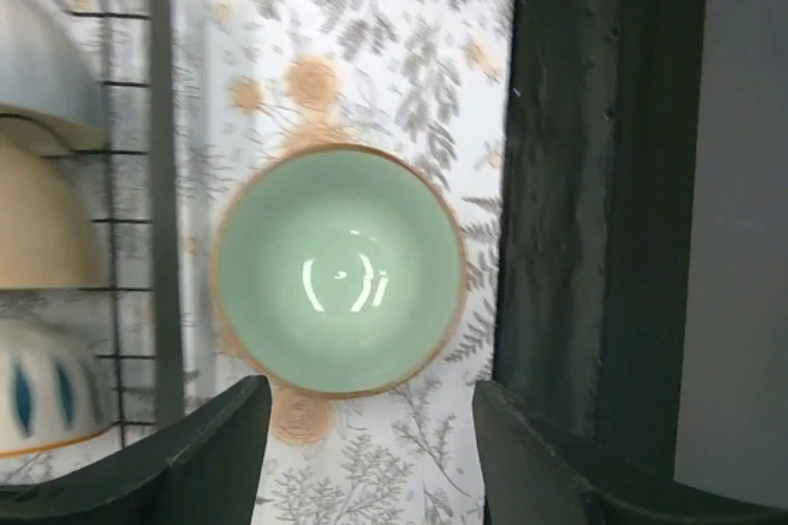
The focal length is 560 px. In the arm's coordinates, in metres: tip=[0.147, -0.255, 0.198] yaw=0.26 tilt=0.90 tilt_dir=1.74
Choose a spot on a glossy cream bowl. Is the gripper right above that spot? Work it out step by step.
Glossy cream bowl: pixel (10, 222)
Going straight down, the gripper lands at: (343, 363)
Offset right in the picture ≈ -0.129 m
Offset up in the picture ≈ 0.056 m
Picture right, in the arm's axes = (cos(yaw), sin(yaw)) = (cos(0.26), sin(0.26)) = (0.966, 0.257)
Picture up, in the arm's axes = (-sin(yaw), cos(yaw)) = (-0.257, 0.966)
Move = offset right * picture right + offset up * picture up = -0.129 * (0.966, 0.257) + 0.056 * (-0.257, 0.966) = (-0.139, 0.021) m
Goal = tip + move = (0.147, -0.255) + (-0.139, 0.021) = (0.008, -0.234) m
Length of the move = sqrt((-0.139)^2 + 0.021^2) = 0.141 m
Lined up (within 0.02 m)? 0.141 >= 0.02, so no
